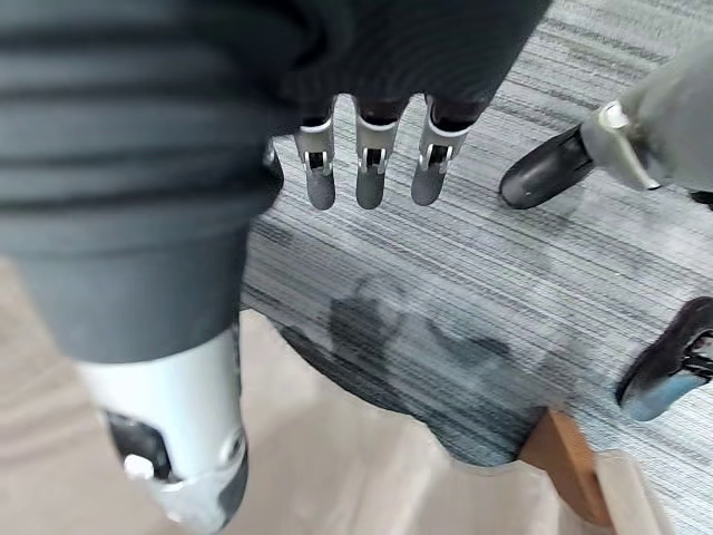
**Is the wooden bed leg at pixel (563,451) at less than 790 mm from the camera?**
yes

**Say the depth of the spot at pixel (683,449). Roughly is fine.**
467 mm

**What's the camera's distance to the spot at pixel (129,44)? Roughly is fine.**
37 mm

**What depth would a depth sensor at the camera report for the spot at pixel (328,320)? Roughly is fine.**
572 mm

